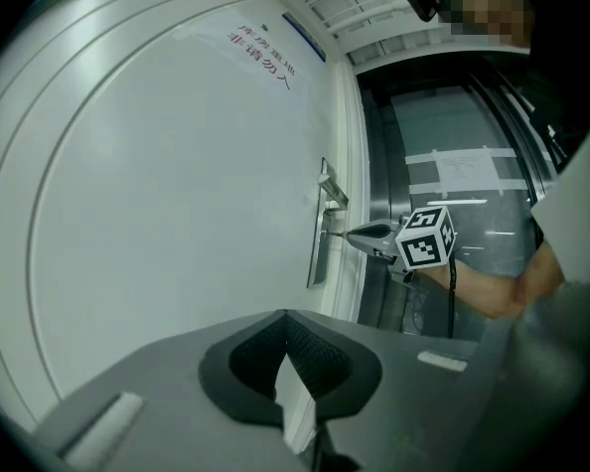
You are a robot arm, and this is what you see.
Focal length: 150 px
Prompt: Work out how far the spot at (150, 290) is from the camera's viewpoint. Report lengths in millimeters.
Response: approx. 114 millimeters

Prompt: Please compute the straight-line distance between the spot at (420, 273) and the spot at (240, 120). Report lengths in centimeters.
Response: approx. 41.7 centimeters

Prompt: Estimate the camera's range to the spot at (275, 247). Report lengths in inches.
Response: approx. 10.0 inches

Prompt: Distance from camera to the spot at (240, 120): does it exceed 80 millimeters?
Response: yep

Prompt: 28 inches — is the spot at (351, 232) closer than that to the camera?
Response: yep

